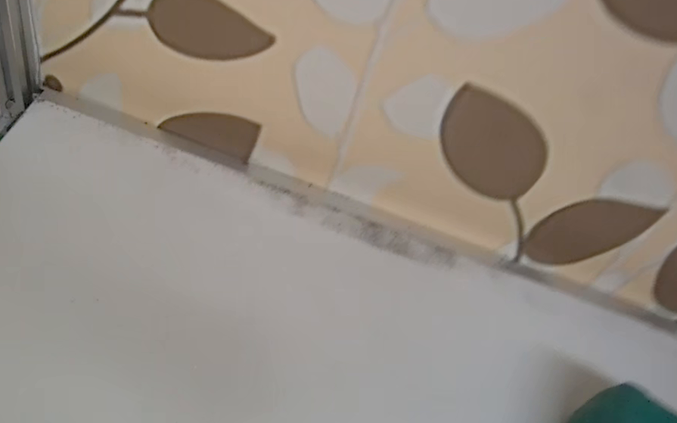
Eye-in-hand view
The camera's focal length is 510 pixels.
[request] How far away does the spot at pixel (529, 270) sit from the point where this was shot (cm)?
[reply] Around 53 cm
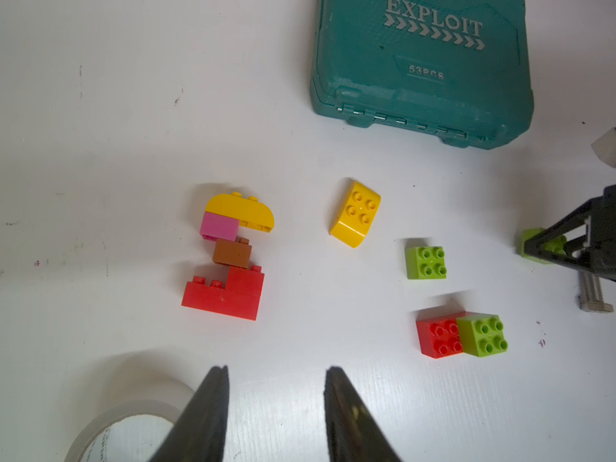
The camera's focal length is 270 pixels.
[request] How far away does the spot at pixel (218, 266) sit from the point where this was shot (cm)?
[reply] Around 25 cm
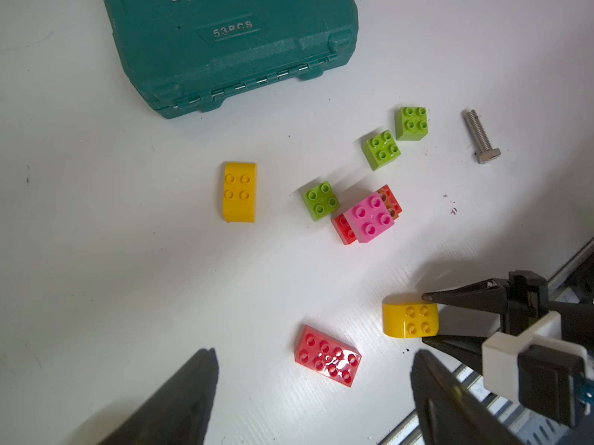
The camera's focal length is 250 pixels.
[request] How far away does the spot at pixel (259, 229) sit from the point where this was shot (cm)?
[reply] Around 28 cm
